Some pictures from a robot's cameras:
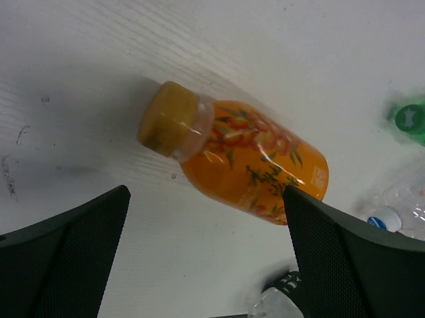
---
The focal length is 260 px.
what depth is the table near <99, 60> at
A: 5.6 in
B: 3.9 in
A: 5.6 in
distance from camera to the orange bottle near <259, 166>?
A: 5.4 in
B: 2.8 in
A: 5.4 in
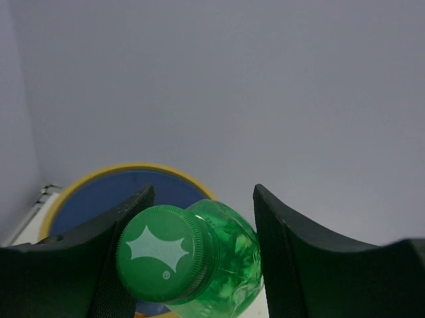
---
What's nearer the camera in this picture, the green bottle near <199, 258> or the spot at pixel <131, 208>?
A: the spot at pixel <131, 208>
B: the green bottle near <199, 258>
B: the green bottle near <199, 258>
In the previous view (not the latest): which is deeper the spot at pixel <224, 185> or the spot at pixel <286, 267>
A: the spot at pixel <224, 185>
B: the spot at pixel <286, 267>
B: the spot at pixel <286, 267>
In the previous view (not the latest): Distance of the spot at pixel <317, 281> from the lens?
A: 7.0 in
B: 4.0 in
B: 4.0 in
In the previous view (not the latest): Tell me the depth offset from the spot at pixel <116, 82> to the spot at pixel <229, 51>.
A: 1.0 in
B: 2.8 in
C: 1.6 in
A: 1.0 in
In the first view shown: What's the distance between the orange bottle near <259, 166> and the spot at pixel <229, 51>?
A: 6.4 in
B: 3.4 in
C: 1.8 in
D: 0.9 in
B: 3.4 in
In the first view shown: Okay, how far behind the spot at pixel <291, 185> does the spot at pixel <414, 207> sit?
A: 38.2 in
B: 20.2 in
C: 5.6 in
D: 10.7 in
D: 10.7 in
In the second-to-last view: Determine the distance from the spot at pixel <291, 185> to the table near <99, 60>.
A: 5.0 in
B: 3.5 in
A: 5.0 in
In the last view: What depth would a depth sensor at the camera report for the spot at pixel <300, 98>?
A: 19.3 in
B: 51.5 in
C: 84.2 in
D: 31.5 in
A: 19.3 in
